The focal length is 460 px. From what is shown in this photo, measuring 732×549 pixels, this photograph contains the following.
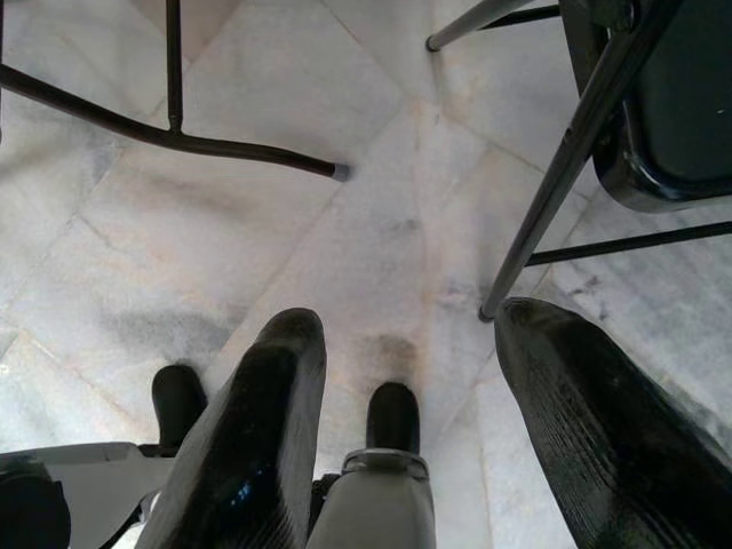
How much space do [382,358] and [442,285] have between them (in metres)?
0.135

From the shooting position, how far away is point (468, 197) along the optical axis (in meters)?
0.685

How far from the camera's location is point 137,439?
0.661 meters

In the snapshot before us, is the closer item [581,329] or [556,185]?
[581,329]

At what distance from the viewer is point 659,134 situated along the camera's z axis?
28.1 cm

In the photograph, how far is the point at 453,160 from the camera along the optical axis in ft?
2.278

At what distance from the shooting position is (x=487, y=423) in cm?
63.9

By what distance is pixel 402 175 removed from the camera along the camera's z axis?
69.6 centimetres

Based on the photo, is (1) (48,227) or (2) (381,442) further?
(1) (48,227)

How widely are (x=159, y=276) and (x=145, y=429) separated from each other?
22.2 centimetres

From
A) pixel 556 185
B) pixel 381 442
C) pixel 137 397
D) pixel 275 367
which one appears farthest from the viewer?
pixel 137 397

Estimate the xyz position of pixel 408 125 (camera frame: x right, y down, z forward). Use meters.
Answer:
(0.064, -0.227, 0.707)

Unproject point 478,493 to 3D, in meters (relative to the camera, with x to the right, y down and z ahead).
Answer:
(0.151, 0.299, 0.629)

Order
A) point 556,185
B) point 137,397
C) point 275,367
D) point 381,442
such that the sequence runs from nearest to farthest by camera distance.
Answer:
point 275,367, point 556,185, point 381,442, point 137,397

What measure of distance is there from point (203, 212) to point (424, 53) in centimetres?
42.6

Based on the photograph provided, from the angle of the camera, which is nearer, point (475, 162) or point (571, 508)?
point (571, 508)

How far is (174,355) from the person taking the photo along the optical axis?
676 millimetres

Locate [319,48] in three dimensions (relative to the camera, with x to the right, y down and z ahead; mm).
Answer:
(-76, -361, 737)

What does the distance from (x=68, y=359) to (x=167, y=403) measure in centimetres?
19.3

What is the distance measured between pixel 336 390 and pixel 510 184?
0.393 meters

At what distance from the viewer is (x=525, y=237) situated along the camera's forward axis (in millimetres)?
425

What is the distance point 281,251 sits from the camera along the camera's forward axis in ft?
2.260

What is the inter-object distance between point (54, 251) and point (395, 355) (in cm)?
55.0
